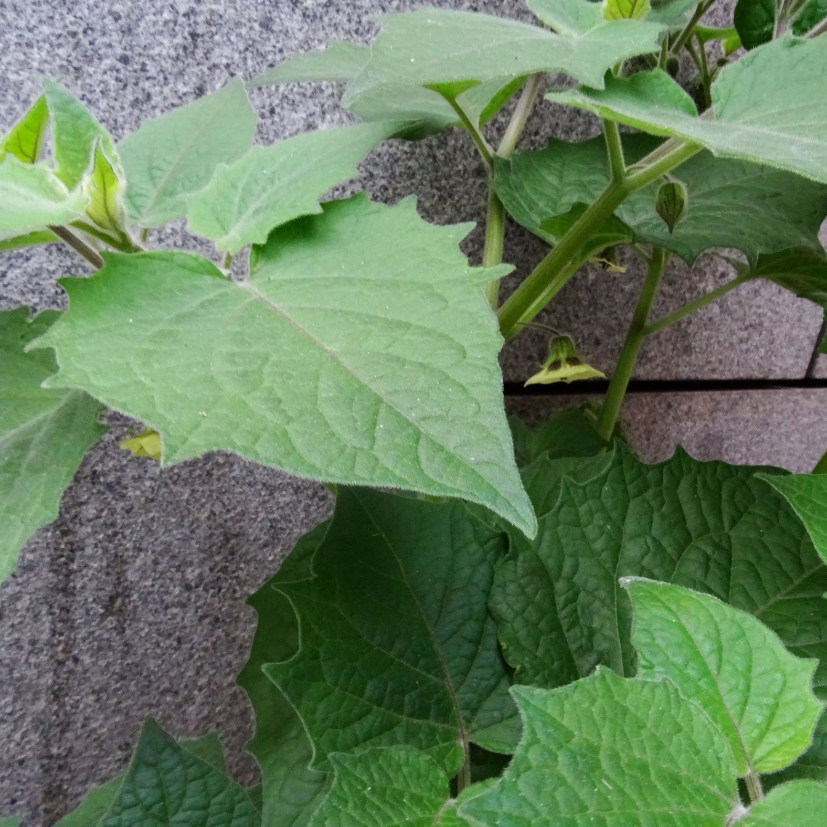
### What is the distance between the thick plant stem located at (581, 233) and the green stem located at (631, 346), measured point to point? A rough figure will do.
8 centimetres

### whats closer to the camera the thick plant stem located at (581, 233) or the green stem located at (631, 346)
the thick plant stem

